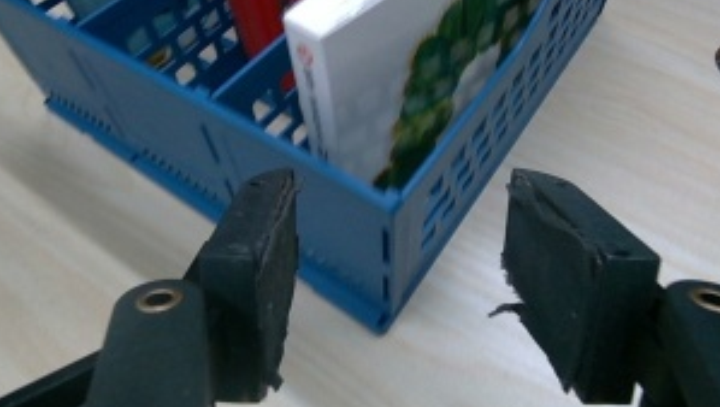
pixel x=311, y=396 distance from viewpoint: 0.221 m
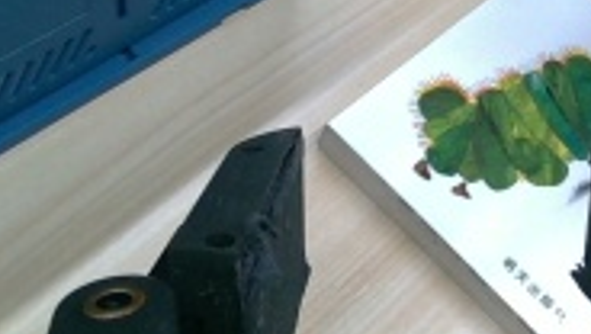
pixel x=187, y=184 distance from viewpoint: 0.223 m
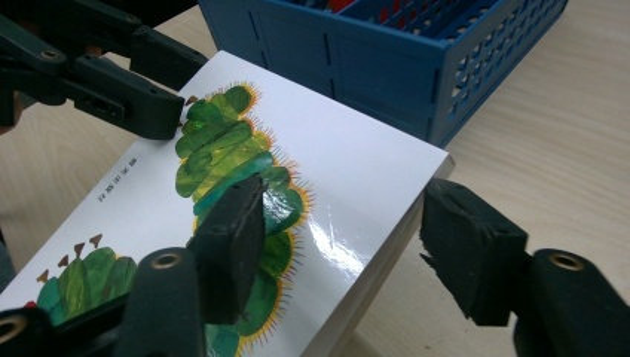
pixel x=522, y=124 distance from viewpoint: 0.247 m
